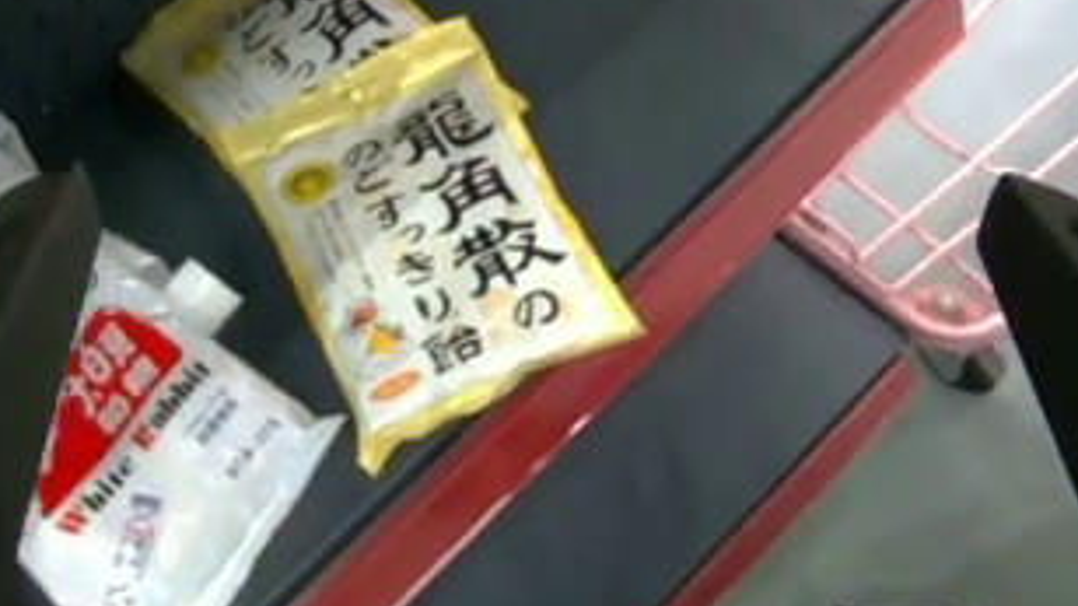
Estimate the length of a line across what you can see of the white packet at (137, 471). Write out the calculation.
Physical size ≈ 12.3 cm
Edge pixels: (55, 600), (220, 344)
Apparent size = √((220 − 55)² + (600 − 344)²) = 305 px
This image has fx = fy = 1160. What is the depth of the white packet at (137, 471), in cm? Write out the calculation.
Distance = focal length × physical size ÷ apparent size = 1160 × 12.3 ÷ 305 = 46.8 cm
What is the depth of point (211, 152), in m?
0.583
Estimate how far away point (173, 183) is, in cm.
58.1
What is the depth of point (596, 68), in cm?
57.5
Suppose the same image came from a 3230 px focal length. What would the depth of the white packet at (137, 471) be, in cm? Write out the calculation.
Distance = focal length × physical size ÷ apparent size = 3230 × 12.3 ÷ 305 = 130.3 cm
